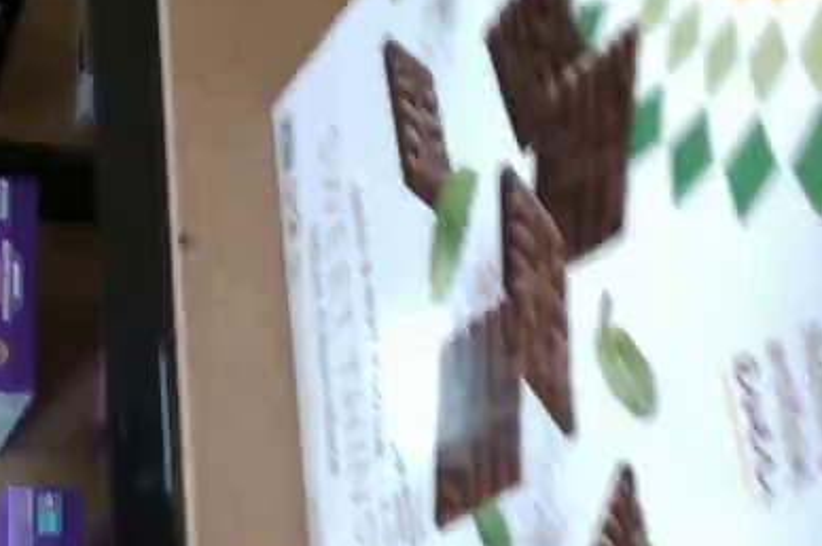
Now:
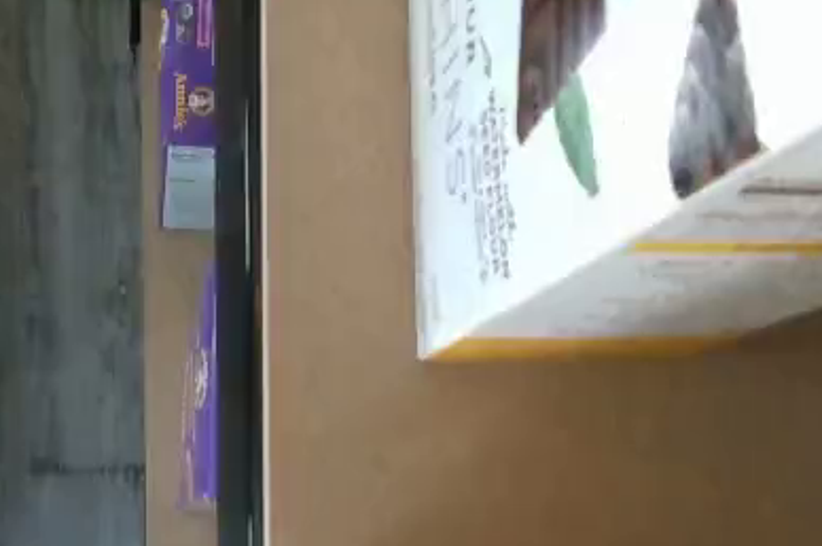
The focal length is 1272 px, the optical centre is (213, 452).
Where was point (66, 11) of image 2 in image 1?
out of view
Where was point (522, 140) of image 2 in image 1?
[440, 530]
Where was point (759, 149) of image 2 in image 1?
out of view
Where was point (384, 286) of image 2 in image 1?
out of view
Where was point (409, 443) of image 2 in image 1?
out of view
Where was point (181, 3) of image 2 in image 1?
out of view
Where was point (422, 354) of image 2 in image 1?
out of view
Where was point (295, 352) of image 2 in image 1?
out of view
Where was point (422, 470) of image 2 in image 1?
out of view
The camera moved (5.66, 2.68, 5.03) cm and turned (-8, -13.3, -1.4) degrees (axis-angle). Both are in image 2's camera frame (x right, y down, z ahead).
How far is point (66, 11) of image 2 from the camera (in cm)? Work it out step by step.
In image 1: out of view, so can't triangulate
Depth ≈ 99.6 cm
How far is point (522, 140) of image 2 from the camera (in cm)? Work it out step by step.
In image 1: (440, 530)
Lens distortion: small
With the camera's turn undone = (440, 530) rotated by (8, 13.3, 1.4) degrees = (765, 360)
Shift in x = 765 − 522 = 243 px
Pixels from centre = 765 − 213 = 552 px
Depth = (focal length × move right − pixels from centre × move ahead) ÷ shift = (1272 × 5.66 − 552 × 5.03) ÷ 243 = (7199.52 − 2776.56) ÷ 243 = 4422.96 ÷ 243 = 18.2 cm
